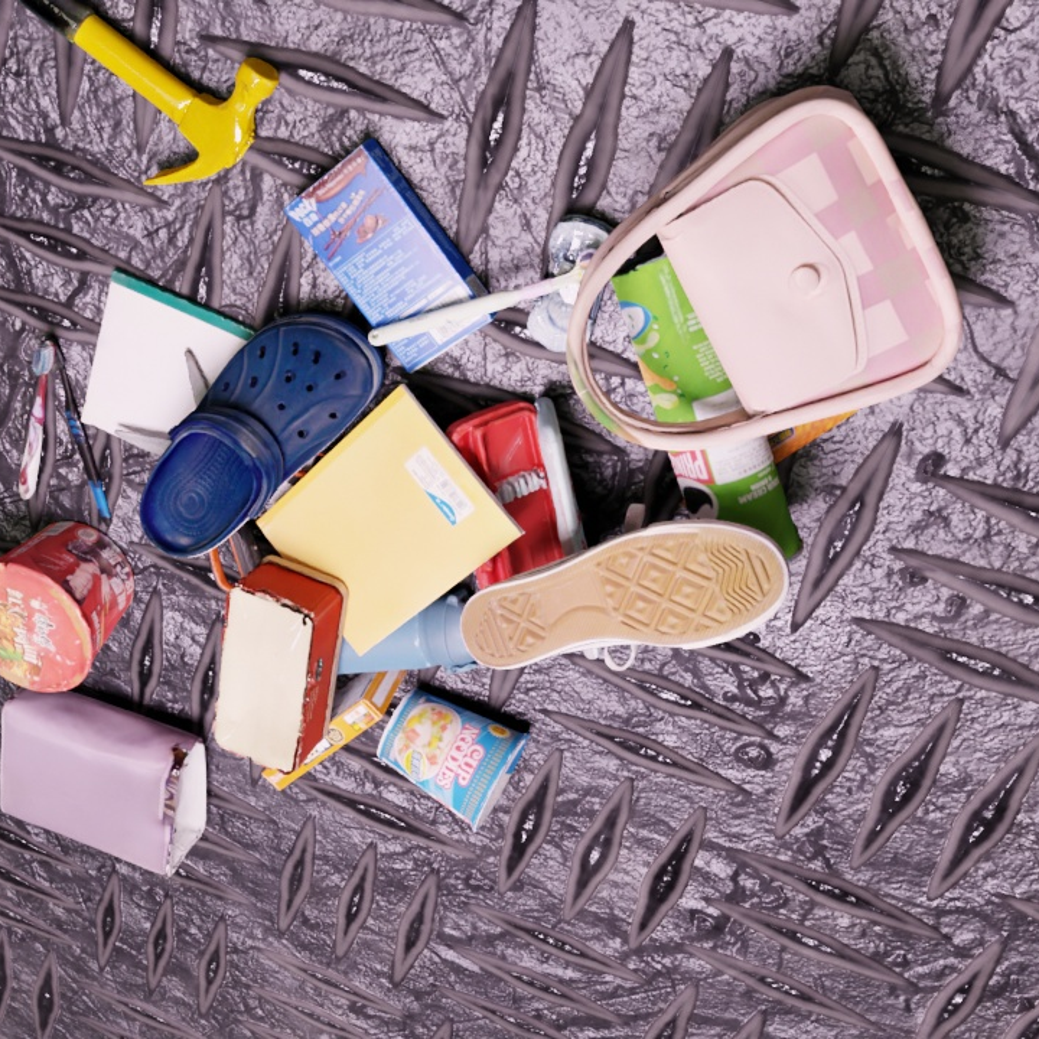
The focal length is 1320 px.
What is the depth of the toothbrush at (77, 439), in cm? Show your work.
Edge pixels: (48, 334), (106, 522)
Actual span across the view ≈ 17.5 cm
Span in pixels = √((106 - 48)² + (522 - 334)²) = 197 px
Distance from the camera = focal length × actual span / span in pixels = 1320 × 17.5 / 197 = 117.3 cm
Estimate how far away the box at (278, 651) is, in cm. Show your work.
Edge pixels: (289, 560), (267, 769)
Actual span across the view ≈ 17.4 cm
Span in pixels = √((289 - 267)² + (769 - 560)²) = 210 px
Distance from the camera = focal length × actual span / span in pixels = 1320 × 17.4 / 210 = 109.4 cm
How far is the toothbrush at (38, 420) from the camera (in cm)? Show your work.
Edge pixels: (45, 340), (25, 501)
Actual span across the view ≈ 14.3 cm
Span in pixels = √((45 - 25)² + (501 - 340)²) = 162 px
Distance from the camera = focal length × actual span / span in pixels = 1320 × 14.3 / 162 = 116.5 cm
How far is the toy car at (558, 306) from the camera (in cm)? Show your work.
Edge pixels: (592, 215), (543, 346)
Actual span across the view ≈ 10.0 cm
Span in pixels = √((592 - 543)² + (346 - 215)²) = 140 px
Distance from the camera = focal length × actual span / span in pixels = 1320 × 10.0 / 140 = 94.3 cm
